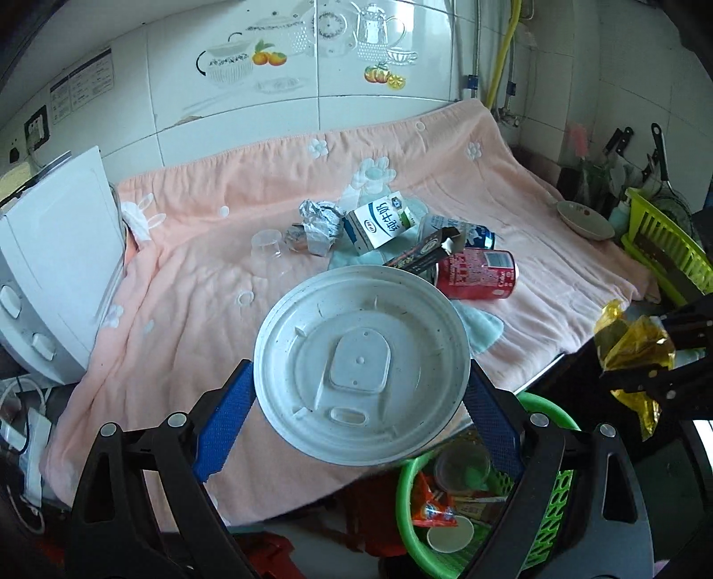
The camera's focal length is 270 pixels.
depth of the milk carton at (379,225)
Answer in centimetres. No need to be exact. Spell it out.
Thirty-nine centimetres
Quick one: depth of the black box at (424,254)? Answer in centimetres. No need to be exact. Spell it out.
Thirty centimetres
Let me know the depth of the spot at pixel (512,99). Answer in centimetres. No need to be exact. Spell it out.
Fifty-seven centimetres
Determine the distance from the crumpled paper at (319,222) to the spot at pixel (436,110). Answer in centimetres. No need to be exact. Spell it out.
Forty-four centimetres
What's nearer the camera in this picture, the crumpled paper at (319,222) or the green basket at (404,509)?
The green basket
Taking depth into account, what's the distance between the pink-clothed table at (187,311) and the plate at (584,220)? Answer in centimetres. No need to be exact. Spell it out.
Eighty-eight centimetres
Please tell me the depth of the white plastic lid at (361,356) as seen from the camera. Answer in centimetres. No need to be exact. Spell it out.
Twelve centimetres
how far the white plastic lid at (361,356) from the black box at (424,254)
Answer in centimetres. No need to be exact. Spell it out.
Twenty centimetres
